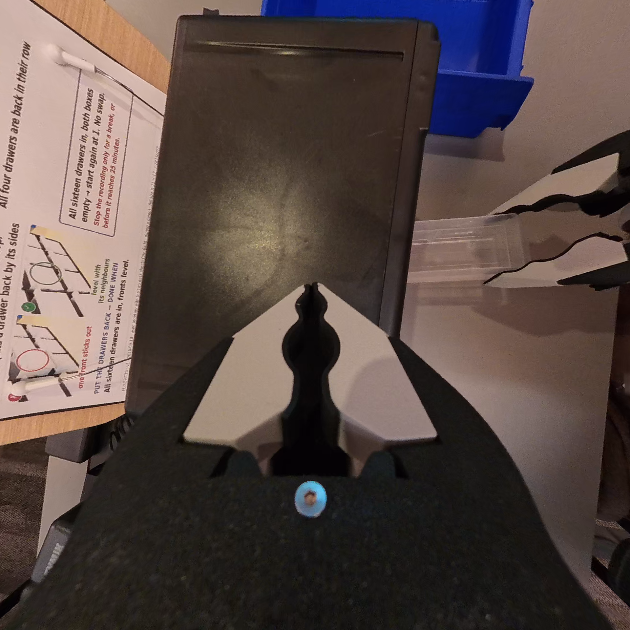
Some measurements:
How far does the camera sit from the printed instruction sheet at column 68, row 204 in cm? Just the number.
19.9
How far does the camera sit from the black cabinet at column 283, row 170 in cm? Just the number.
15.7
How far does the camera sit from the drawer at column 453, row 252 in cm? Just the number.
27.5
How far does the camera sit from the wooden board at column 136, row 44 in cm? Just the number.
22.7
